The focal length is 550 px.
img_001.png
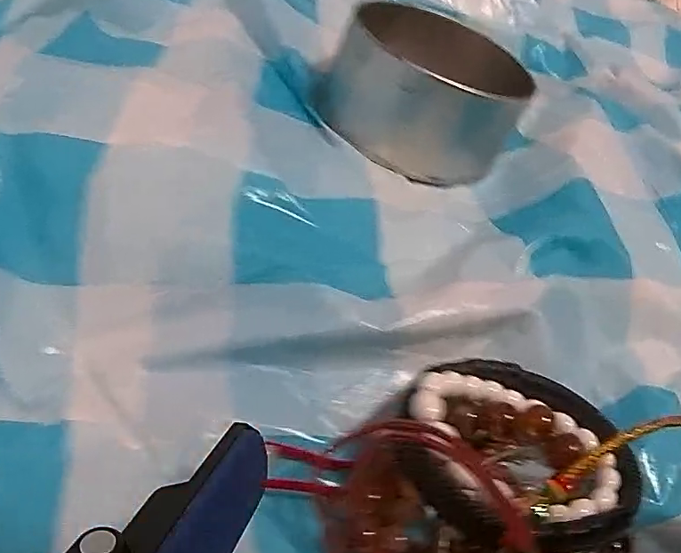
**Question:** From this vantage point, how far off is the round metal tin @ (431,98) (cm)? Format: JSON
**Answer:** {"estimate_cm": 21.6}

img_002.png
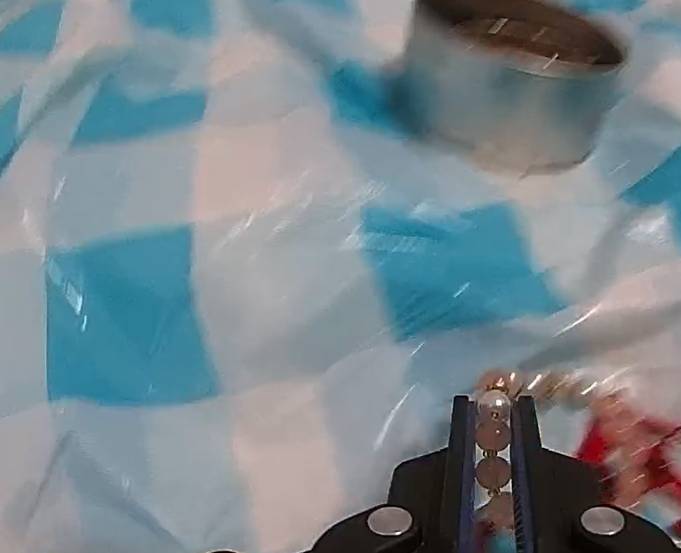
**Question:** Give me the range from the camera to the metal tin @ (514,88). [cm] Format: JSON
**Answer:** {"estimate_cm": 18.6}

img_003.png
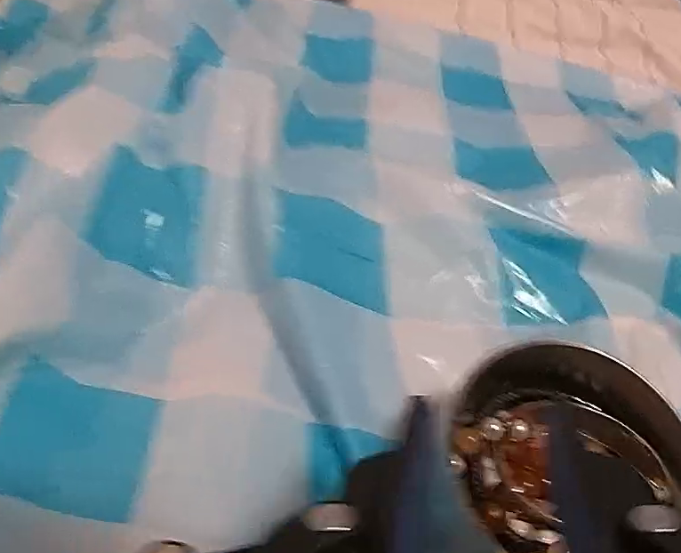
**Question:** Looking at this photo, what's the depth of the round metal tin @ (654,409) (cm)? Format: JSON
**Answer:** {"estimate_cm": 17.0}

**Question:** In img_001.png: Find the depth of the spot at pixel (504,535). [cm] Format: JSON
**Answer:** {"estimate_cm": 11.6}

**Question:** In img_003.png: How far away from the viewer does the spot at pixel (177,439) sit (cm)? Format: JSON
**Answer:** {"estimate_cm": 17.6}

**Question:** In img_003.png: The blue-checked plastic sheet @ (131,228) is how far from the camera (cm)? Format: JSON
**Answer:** {"estimate_cm": 21.9}

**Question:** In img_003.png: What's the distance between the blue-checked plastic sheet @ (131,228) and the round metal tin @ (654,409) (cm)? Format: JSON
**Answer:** {"estimate_cm": 21.8}

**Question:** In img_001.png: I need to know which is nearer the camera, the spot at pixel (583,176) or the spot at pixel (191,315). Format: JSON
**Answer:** {"estimate": "spot at pixel (191,315)"}

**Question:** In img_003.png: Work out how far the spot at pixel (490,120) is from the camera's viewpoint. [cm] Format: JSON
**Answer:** {"estimate_cm": 37.2}

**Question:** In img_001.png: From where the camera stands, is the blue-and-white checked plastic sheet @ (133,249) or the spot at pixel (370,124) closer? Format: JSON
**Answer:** {"estimate": "blue-and-white checked plastic sheet @ (133,249)"}

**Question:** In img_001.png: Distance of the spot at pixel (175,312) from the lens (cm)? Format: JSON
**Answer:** {"estimate_cm": 17.1}

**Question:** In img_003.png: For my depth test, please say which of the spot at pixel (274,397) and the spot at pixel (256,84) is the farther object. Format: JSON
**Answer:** {"estimate": "spot at pixel (256,84)"}

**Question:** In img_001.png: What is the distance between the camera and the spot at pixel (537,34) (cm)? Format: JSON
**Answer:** {"estimate_cm": 39.8}

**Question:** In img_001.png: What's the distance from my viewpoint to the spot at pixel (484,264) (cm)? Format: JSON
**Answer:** {"estimate_cm": 19.8}

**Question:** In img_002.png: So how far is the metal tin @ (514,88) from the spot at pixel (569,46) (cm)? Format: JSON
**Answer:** {"estimate_cm": 7.7}

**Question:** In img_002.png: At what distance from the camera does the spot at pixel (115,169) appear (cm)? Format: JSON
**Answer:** {"estimate_cm": 18.7}

